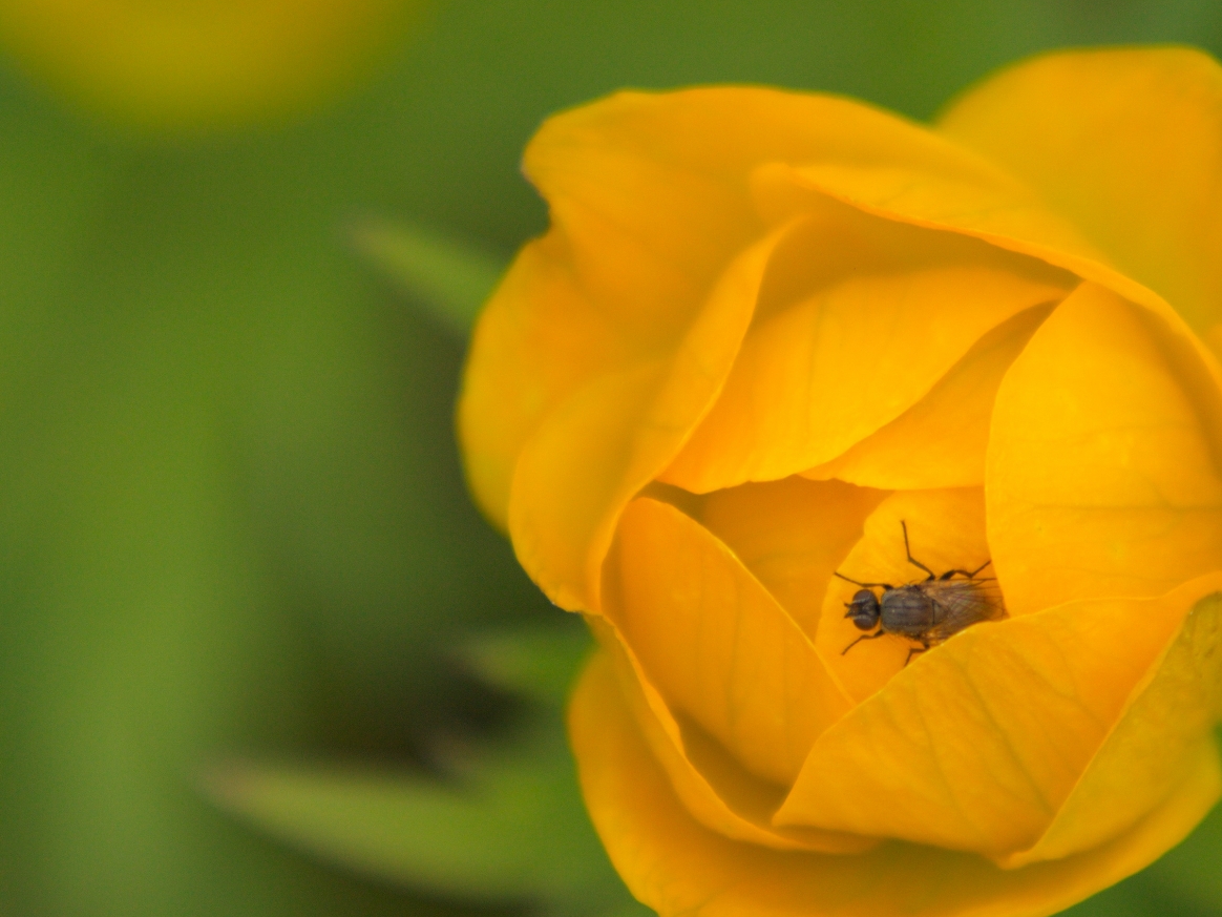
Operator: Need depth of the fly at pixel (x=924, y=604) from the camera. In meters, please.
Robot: approximately 0.088 m
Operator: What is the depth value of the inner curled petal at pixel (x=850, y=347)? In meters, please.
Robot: approximately 0.086 m
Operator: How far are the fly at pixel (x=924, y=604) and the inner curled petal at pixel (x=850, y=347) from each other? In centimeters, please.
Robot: approximately 1.0 cm
